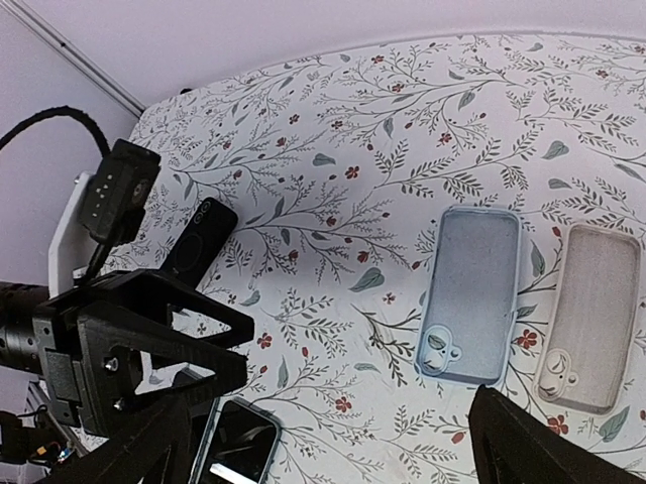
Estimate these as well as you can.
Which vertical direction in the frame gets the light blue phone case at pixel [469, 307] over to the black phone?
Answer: down
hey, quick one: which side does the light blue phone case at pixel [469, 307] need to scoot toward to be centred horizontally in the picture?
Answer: left
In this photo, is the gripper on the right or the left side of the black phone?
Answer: right
